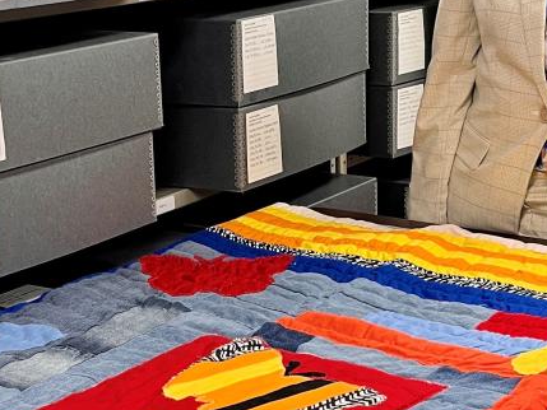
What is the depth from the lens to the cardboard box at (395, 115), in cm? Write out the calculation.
Edge pixels: (395, 84), (395, 159)
Actual size parallel to the image plane ≈ 18.3 cm
Size in the image = 159 − 84 = 75 px
Focal length ≈ 1210 px
Depth = focal length × actual size / size in the image = 1210 × 18.3 / 75 = 295.2 cm
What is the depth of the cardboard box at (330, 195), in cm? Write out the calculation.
Edge pixels: (293, 199), (377, 208)
Actual size parallel to the image plane ≈ 19.1 cm
Size in the image = √((377 − 293)² + (208 − 199)²) = 84 px
Depth = focal length × actual size / size in the image = 1210 × 19.1 / 84 = 275.1 cm
